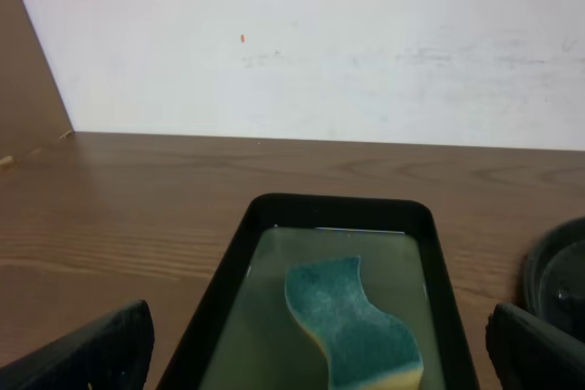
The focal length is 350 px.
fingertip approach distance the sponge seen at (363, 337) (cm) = 10.3
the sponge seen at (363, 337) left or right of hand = right
